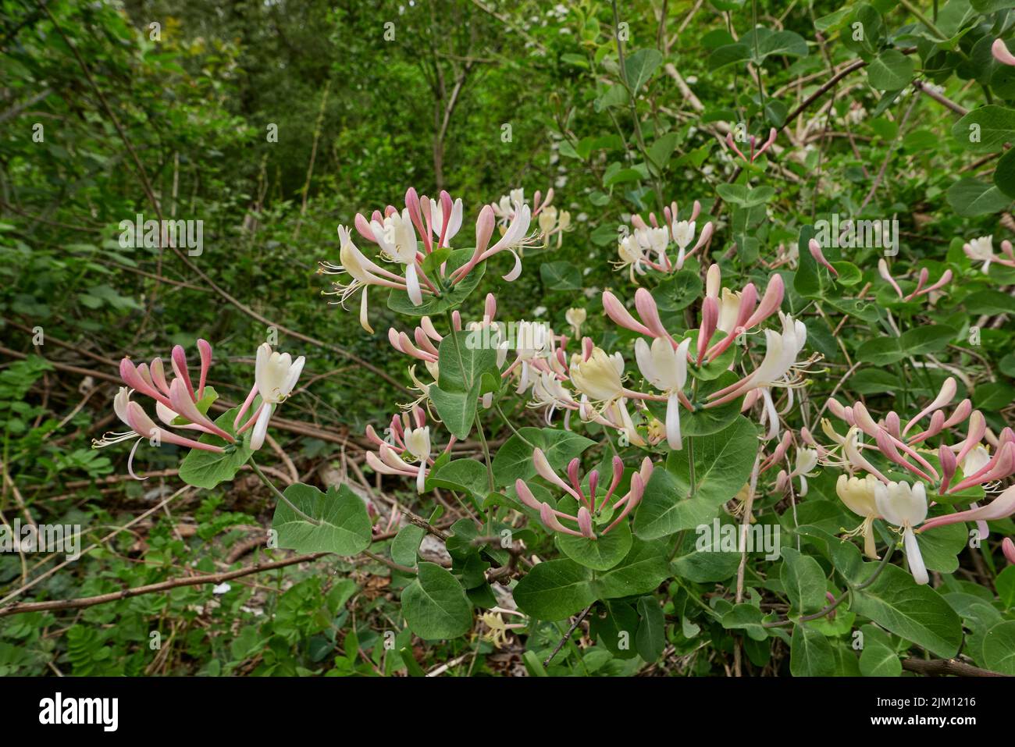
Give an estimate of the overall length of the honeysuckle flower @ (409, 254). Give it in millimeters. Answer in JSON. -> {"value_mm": 92}
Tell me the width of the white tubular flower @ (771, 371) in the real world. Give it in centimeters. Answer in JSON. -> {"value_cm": 1.6}
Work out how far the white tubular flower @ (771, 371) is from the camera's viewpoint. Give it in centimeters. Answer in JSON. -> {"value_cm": 25.1}
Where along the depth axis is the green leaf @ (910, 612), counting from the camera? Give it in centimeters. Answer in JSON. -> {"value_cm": 27.0}
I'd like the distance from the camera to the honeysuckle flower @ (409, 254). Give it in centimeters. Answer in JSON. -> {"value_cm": 27.8}
